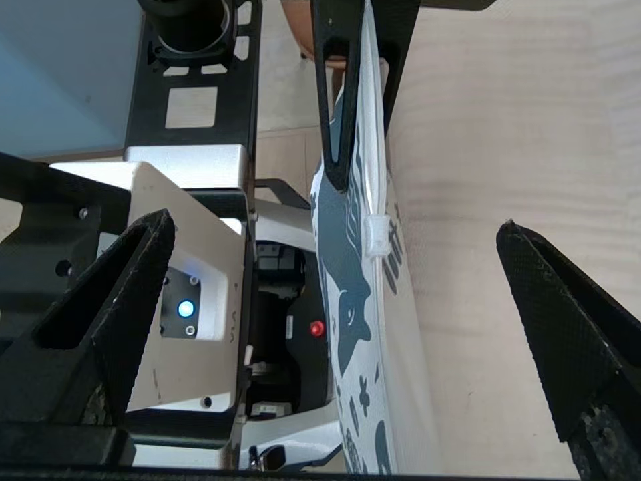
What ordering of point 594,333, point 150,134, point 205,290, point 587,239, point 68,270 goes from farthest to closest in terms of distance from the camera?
point 150,134
point 205,290
point 587,239
point 68,270
point 594,333

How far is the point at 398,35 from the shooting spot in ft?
0.579

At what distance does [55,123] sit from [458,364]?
4.196 feet

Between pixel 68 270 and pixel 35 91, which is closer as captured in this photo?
pixel 68 270

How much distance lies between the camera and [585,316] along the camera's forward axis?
88mm

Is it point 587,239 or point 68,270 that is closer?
point 68,270

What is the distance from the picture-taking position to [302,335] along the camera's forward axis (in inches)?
33.04

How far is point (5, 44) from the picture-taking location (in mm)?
852

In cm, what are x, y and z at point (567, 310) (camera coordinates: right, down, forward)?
(5.3, 1.5, 9.3)

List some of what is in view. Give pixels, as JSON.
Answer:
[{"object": "bag", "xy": [354, 294]}]

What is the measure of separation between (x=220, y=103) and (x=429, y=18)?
0.283 m

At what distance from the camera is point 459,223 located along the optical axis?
27.8 centimetres

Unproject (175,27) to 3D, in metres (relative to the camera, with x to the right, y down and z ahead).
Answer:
(-0.169, -0.248, 0.488)

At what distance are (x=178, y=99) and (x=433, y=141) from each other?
1.204 feet

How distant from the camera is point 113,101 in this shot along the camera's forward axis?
1.164 metres

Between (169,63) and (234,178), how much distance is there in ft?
0.633

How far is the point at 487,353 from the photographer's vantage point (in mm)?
253

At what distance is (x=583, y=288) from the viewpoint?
0.097 metres
